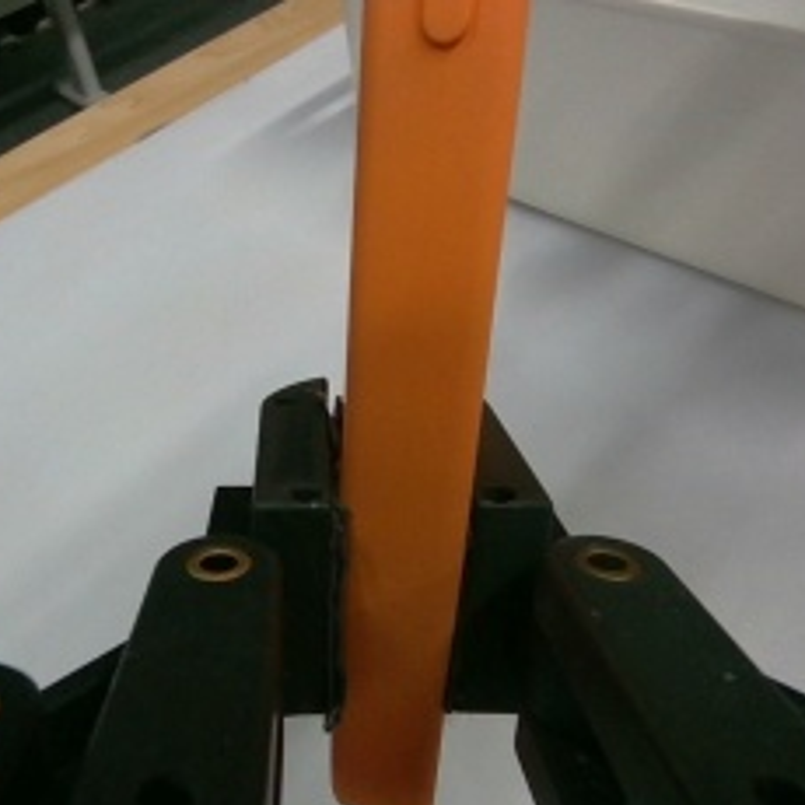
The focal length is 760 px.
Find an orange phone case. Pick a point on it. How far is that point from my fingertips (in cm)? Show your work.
Where the fingertips would meet: pixel (362, 471), depth ≈ 11.4 cm
Orange phone case: pixel (442, 43), depth ≈ 6.1 cm
Forward = object depth - fingertip depth = 6.1 - 11.4 = -5.3 cm
Right of the fingertips ≈ 0.2 cm
Down from the fingertips ≈ -3.8 cm
Distance = √(forward² + right² + down²) = √((-5.3)² + 0.2² + (-3.8)²) = 6.5 cm
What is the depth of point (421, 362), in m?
0.072
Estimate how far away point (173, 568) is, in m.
0.074
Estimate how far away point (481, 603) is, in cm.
8.2
